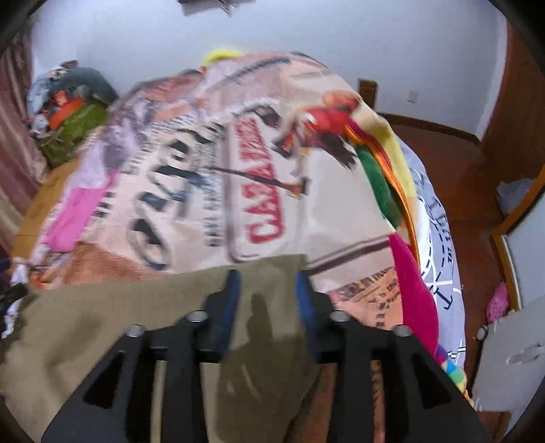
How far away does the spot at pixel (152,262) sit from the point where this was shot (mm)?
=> 195 mm.
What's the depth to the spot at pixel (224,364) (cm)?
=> 13.0 cm.
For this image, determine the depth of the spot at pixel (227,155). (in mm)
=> 245 mm.
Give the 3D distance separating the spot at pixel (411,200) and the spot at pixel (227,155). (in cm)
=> 22.8 cm.
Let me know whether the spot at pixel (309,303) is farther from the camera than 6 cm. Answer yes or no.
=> Yes.
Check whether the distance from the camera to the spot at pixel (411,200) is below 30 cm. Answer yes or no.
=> Yes.
